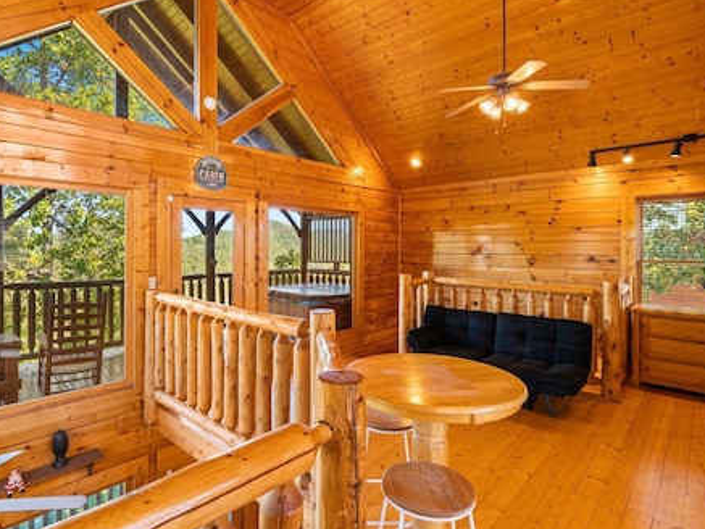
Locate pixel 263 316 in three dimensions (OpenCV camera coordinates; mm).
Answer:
(-514, 292, 2367)

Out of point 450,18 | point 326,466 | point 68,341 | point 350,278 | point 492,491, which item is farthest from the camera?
point 350,278

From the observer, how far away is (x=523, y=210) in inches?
230

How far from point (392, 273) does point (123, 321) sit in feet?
13.6

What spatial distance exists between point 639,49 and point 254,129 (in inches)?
148

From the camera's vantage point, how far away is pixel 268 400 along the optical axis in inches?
97.0

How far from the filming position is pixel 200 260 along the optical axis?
4.40 meters

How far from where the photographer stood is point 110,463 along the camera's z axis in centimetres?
334

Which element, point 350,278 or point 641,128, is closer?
point 641,128

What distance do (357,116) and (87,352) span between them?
437 centimetres

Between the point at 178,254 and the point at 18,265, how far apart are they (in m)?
1.27

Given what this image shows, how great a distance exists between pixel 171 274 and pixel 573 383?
11.6ft

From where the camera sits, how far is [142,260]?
11.6 feet

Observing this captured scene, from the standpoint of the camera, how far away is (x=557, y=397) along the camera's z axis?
4212mm

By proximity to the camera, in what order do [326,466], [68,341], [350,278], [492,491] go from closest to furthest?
[326,466] → [492,491] → [68,341] → [350,278]

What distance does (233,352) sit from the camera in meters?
2.63

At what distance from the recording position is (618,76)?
4.40 m

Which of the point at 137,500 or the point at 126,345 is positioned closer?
the point at 137,500

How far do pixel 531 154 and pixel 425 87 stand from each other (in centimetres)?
157

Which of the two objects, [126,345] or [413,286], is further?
[413,286]

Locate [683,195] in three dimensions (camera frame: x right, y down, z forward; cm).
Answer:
(349, -75, 499)

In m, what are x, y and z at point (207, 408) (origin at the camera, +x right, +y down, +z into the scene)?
(-1.03, 1.01, 2.92)

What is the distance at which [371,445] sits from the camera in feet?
10.9
